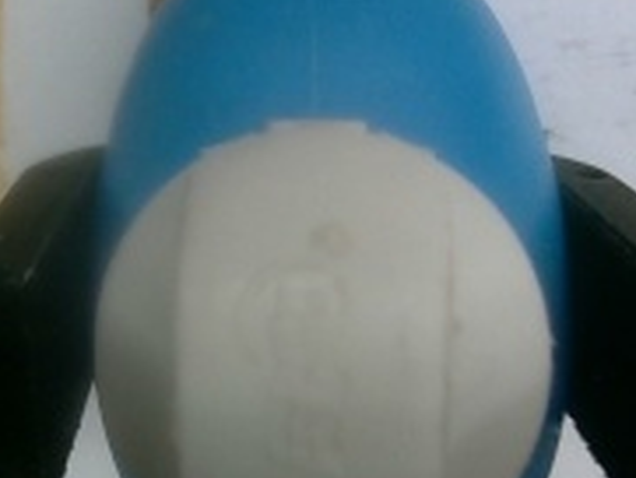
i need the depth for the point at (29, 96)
17.0 in.
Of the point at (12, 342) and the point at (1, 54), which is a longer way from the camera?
The point at (1, 54).
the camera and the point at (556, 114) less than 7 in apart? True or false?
False.
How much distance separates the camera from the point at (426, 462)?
2.4 in.
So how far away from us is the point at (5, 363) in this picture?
2.9 in.
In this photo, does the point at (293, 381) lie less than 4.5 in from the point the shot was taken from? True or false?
True.
